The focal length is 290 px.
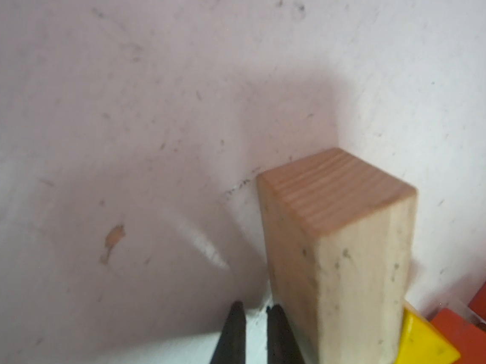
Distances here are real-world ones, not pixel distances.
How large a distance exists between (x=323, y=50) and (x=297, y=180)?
32mm

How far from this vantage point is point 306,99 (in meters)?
0.075

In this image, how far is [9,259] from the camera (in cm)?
6.5

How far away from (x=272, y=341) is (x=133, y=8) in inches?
3.21

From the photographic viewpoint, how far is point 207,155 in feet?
0.236

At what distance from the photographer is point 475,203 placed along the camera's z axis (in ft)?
0.420

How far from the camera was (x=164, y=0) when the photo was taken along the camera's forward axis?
2.16 inches

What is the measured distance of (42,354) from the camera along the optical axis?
0.078m

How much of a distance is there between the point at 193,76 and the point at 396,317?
0.082m

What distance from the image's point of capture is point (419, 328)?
9.6cm

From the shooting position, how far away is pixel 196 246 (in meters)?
0.082

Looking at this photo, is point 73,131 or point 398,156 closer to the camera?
point 73,131

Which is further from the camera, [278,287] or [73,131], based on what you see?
[278,287]

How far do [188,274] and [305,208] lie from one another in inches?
1.61

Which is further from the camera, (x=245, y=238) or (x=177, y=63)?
(x=245, y=238)

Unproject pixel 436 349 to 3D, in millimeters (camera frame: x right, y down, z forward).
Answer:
(72, 58, 108)

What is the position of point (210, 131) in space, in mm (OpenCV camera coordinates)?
(-8, -12, 70)

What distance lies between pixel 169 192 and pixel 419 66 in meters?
0.082

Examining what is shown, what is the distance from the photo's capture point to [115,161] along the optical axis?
0.065 m

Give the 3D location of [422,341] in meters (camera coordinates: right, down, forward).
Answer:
(0.062, 0.051, 0.101)

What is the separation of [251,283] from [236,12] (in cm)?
7.5
